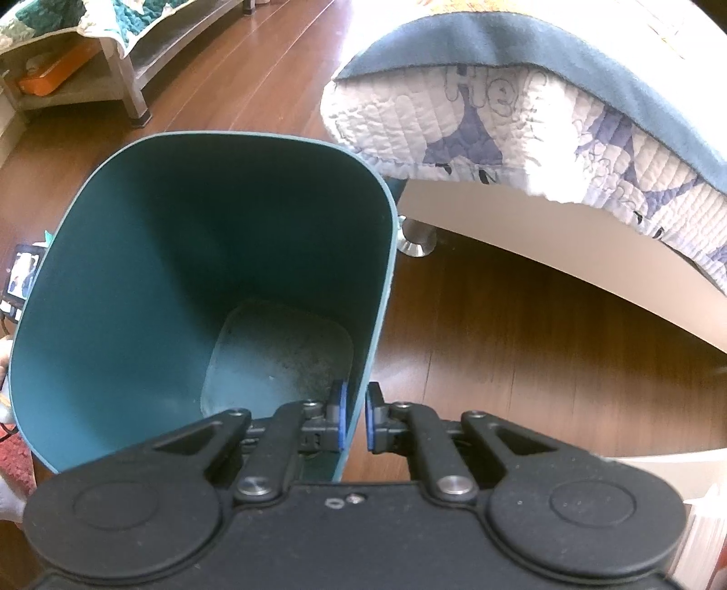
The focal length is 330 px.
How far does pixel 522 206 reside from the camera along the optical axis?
0.261 meters

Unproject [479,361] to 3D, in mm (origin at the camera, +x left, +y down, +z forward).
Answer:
(-187, 76, 487)

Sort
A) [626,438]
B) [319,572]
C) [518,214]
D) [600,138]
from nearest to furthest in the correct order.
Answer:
1. [319,572]
2. [600,138]
3. [518,214]
4. [626,438]

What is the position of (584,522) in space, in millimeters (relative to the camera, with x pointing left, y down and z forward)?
(-40, 37, 40)

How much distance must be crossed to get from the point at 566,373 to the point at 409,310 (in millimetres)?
307

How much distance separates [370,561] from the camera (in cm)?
3.9

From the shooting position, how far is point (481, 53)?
0.149 m

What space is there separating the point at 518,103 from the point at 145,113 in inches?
27.63

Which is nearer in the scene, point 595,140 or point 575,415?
point 595,140

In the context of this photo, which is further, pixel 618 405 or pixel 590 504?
pixel 618 405

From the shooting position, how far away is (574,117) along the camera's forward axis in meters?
0.150

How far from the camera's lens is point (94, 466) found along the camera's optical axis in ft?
0.163

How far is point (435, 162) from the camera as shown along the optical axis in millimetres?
231

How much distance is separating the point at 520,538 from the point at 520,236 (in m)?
0.317

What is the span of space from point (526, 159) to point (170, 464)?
211 millimetres

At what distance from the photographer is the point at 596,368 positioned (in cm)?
51.1

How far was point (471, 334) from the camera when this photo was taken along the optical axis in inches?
19.61

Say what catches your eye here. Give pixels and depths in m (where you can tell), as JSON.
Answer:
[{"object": "low shelf", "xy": [91, 77]}, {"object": "teal trash bin", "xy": [136, 254]}, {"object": "quilted cover", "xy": [545, 114], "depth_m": 0.146}]
